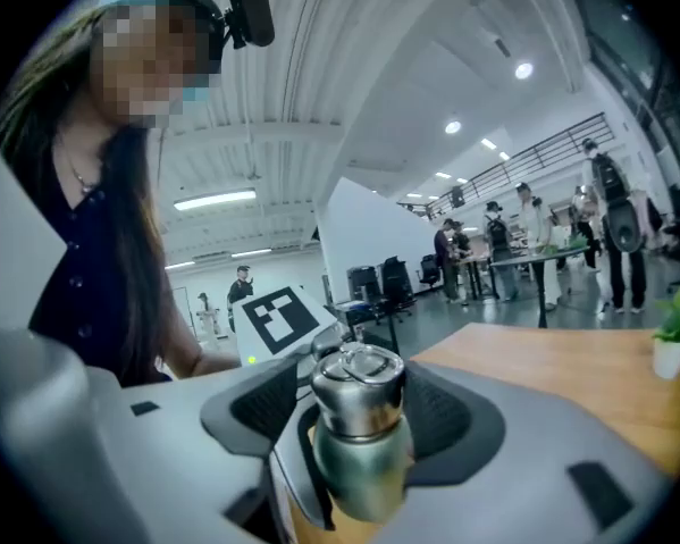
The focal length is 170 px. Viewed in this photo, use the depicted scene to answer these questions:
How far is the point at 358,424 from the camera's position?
0.237 feet

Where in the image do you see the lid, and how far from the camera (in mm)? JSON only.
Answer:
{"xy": [358, 390], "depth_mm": 72}

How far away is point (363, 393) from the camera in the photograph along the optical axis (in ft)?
0.235

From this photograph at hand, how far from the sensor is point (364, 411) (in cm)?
7.2

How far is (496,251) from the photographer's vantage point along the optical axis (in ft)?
6.351

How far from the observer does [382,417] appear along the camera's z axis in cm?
7.3

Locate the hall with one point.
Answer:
[613, 226]
